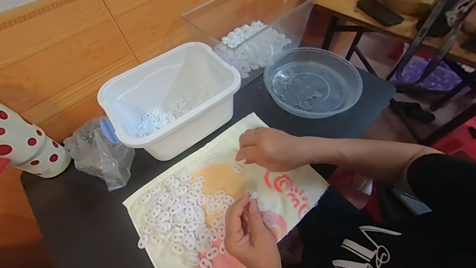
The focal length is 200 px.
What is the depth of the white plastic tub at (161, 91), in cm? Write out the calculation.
Edge pixels: (116, 135), (237, 69)
Actual size ~ 30.0 cm
Size in pixels = sqrt((237 - 116)**2 + (135 - 69)**2) = 138 px
Depth = focal length * actual size / size in pixels = 200 * 30.0 / 138 = 43.5 cm
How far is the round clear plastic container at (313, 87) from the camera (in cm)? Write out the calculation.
Edge pixels: (264, 82), (362, 82)
Actual size ~ 25.7 cm
Size in pixels = 362 - 264 = 98 px
Depth = focal length * actual size / size in pixels = 200 * 25.7 / 98 = 52.4 cm
